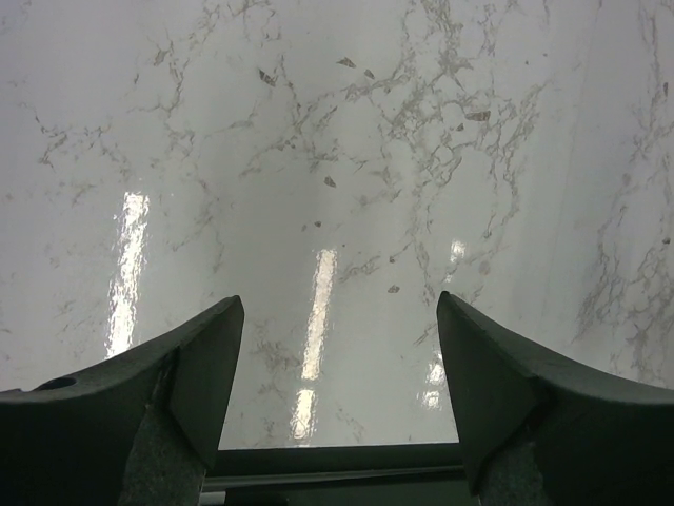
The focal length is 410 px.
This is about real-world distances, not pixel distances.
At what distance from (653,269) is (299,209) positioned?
0.406 meters

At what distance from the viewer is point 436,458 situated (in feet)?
1.269

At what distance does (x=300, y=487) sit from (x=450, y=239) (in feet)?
0.806

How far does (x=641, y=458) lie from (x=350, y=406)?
0.315 metres

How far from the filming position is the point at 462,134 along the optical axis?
0.356 m

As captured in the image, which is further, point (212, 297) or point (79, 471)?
point (212, 297)

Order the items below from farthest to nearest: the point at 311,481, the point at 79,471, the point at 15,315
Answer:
1. the point at 311,481
2. the point at 15,315
3. the point at 79,471

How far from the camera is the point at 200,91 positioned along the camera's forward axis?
0.284 metres

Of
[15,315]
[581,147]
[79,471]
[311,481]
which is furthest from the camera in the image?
[581,147]

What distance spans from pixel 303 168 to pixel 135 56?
133 millimetres

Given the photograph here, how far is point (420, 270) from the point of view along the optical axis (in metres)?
0.356

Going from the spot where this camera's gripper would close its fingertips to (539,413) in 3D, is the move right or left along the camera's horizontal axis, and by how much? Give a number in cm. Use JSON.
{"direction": "right", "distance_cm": 3.6}

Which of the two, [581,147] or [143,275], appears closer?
[143,275]

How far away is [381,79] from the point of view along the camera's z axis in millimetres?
326

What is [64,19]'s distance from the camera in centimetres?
25.3

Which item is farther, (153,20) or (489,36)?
(489,36)

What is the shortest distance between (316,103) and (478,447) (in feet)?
0.881

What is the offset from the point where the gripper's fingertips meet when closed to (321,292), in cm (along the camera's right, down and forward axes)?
(-1.5, 1.1, 18.0)

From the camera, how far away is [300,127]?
0.309 metres

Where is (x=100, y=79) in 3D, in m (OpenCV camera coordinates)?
(-0.156, -0.113, 0.263)

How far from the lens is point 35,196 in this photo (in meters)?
0.258

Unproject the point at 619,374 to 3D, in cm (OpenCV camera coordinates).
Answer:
(30.9, 13.4, 45.6)

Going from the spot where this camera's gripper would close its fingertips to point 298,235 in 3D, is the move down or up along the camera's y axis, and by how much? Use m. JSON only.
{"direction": "up", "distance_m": 0.033}

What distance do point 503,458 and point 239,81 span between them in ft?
0.931

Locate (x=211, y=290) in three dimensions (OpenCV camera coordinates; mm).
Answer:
(-96, 26, 300)

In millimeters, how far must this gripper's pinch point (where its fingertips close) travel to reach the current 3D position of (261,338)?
184

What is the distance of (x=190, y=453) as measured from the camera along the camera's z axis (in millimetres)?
98
